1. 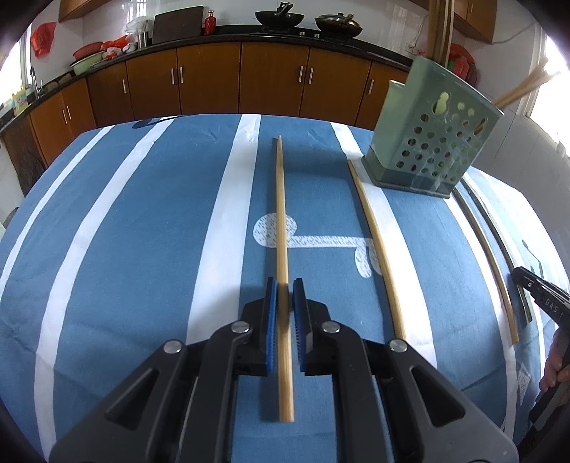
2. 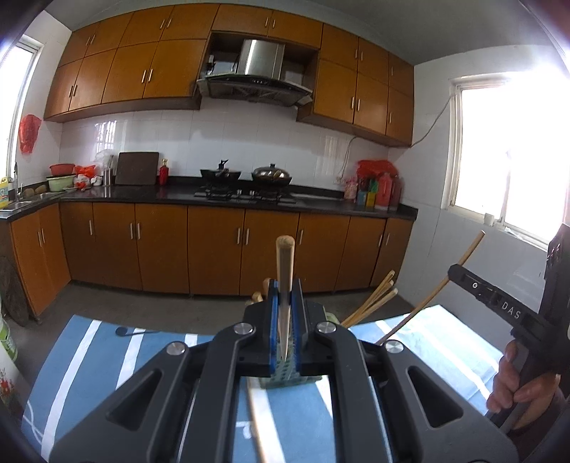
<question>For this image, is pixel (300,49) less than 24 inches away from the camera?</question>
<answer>no</answer>
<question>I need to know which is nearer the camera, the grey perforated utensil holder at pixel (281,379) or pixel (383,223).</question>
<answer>the grey perforated utensil holder at pixel (281,379)</answer>
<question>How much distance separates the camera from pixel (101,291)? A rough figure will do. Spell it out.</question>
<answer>forty-nine inches</answer>
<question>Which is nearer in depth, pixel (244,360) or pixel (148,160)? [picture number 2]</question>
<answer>pixel (244,360)</answer>
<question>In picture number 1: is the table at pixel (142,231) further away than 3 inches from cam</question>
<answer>yes</answer>
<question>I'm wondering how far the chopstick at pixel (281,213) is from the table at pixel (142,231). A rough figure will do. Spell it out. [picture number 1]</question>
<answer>four inches</answer>
